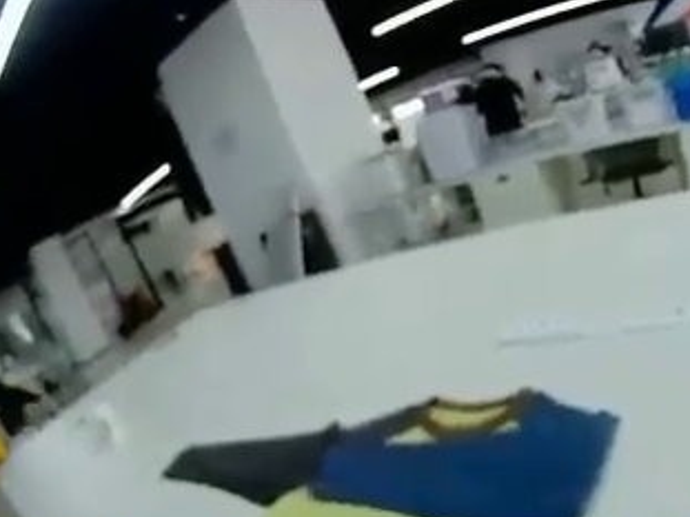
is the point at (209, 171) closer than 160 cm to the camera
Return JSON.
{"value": false}

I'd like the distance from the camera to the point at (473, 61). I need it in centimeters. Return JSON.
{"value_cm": 754}

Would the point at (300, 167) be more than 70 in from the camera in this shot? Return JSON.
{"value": true}

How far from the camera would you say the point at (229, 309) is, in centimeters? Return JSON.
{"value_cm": 180}

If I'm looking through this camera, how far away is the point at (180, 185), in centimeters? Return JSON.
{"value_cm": 382}

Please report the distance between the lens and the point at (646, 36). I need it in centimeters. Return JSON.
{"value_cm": 445}

